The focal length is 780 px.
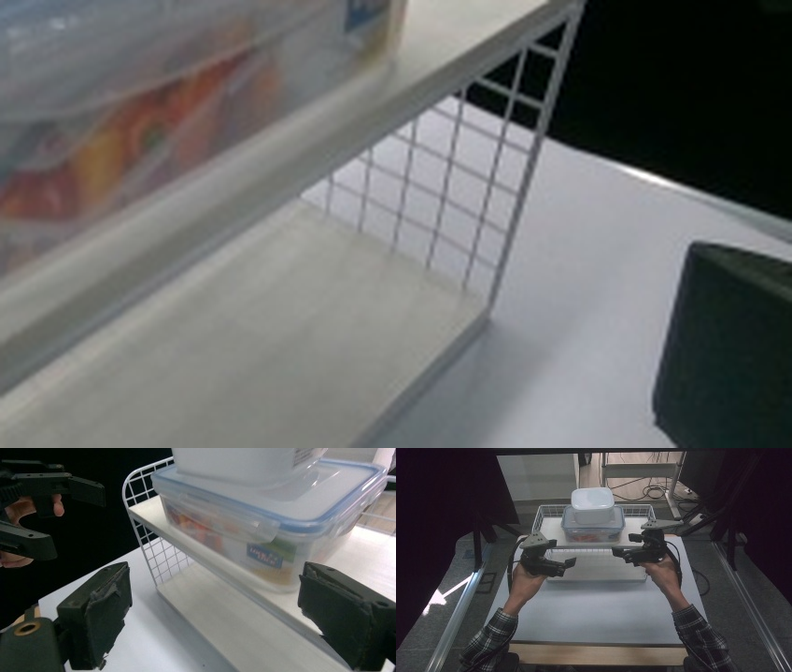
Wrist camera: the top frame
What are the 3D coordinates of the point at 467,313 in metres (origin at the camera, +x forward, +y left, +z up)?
(0.451, -0.039, -0.051)

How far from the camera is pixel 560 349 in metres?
0.460

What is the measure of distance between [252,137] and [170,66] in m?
0.049

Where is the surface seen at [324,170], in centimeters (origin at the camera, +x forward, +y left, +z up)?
(23.8, 2.2, 1.6)

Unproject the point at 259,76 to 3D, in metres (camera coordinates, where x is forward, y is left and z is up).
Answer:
(0.206, 0.036, 0.039)

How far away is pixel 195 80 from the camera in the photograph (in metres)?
0.185

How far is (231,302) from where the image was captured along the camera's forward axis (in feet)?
1.410

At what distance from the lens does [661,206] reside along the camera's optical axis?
58.5 cm

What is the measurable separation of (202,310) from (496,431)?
16.9 centimetres

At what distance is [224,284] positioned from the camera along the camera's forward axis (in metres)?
0.441

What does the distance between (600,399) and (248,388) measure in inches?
7.41

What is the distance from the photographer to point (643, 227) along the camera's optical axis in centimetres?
56.2

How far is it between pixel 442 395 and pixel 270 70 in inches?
10.09

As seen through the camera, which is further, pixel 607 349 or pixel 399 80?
pixel 607 349

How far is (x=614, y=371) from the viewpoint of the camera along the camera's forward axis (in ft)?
1.488

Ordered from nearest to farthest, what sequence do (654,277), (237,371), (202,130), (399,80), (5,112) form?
(5,112)
(202,130)
(399,80)
(237,371)
(654,277)

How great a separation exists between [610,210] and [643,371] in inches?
5.80

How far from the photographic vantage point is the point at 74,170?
164 millimetres

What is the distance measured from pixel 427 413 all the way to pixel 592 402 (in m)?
0.090

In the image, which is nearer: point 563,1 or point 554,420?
point 563,1

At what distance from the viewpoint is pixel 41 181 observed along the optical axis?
15.8cm

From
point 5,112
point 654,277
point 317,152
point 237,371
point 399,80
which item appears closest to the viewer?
point 5,112

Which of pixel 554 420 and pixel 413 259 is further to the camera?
pixel 413 259
